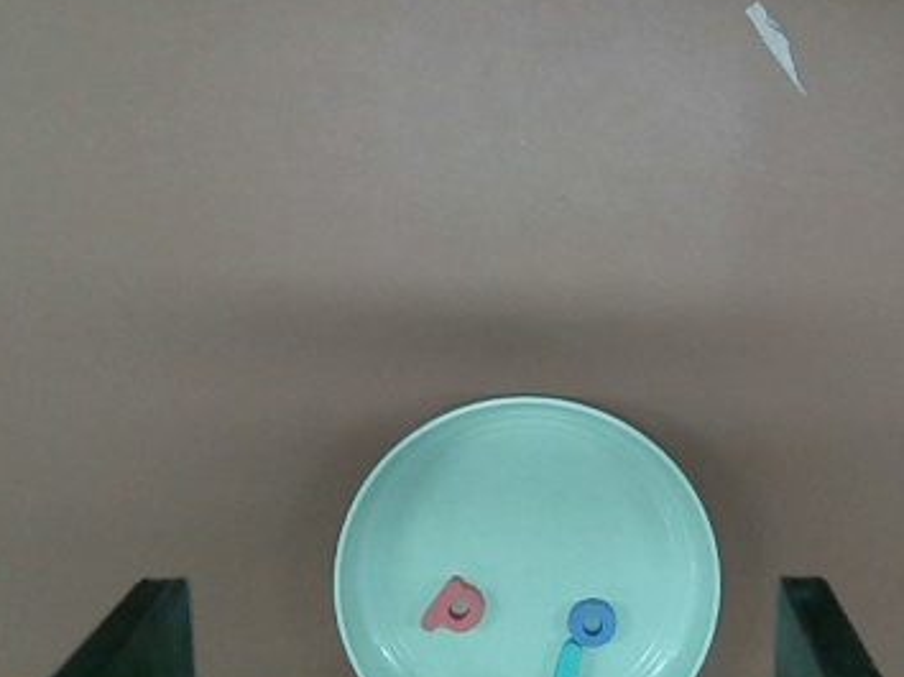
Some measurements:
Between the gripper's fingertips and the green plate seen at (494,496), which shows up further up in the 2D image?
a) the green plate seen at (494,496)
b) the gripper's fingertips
a)
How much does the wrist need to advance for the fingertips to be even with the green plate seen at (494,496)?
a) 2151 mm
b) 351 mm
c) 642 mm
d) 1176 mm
b)
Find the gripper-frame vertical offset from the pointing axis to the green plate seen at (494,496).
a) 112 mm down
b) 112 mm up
a)
